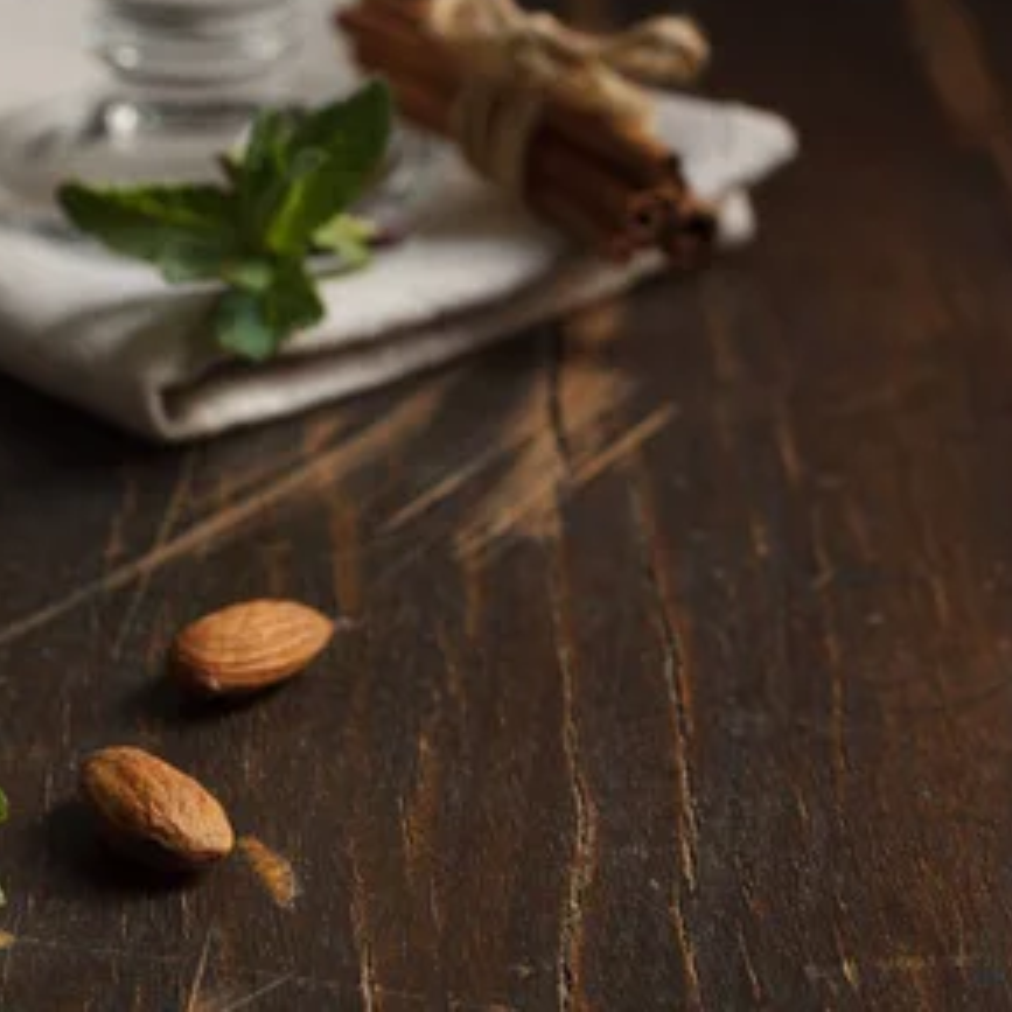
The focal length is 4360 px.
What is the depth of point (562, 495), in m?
0.66
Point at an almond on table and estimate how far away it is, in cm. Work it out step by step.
Position in the image: (250, 646)
Endpoints: (169, 667), (334, 625)
Size in the image = √((334 - 169)² + (667 - 625)²) = 170 px
Physical size ≈ 2.4 cm
Distance = focal length · physical size / size in the image = 4360 · 2.4 / 170 = 61.6 cm
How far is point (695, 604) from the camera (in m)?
0.63
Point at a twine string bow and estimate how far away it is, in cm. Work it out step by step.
Position in the image: (537, 57)
Endpoints: (428, 15), (691, 82)
Size in the image = √((691 - 428)² + (82 - 15)²) = 271 px
Physical size ≈ 4.6 cm
Distance = focal length · physical size / size in the image = 4360 · 4.6 / 271 = 74.0 cm
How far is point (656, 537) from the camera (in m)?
0.65
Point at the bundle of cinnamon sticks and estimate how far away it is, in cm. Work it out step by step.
Position in the image: (562, 145)
Endpoints: (344, 8), (709, 250)
Size in the image = √((709 - 344)² + (250 - 8)²) = 438 px
Physical size ≈ 7.2 cm
Distance = focal length · physical size / size in the image = 4360 · 7.2 / 438 = 71.7 cm
